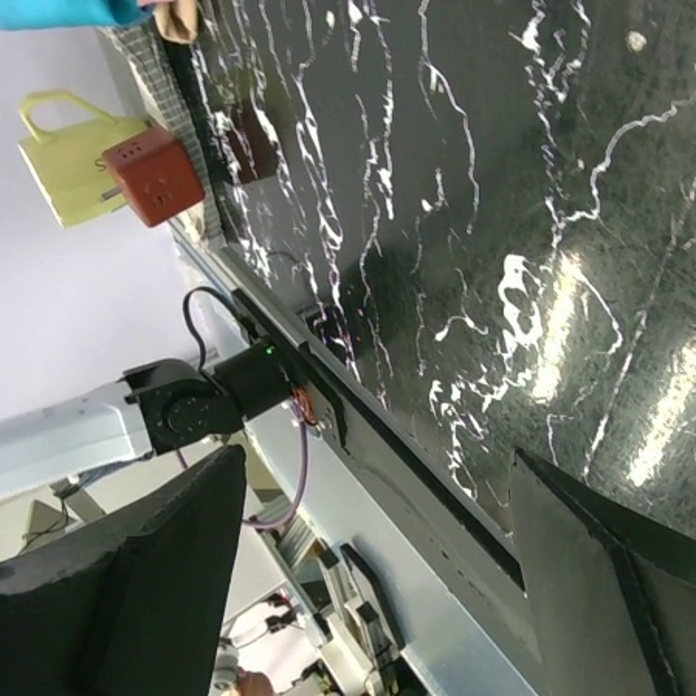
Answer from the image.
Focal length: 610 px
Question: Would the yellow mug sit on the right once the photo is rotated through 180 degrees?
Answer: yes

Question: Gust hitting the yellow mug on its centre-facing side: would it move left or right in the photo?
Answer: left

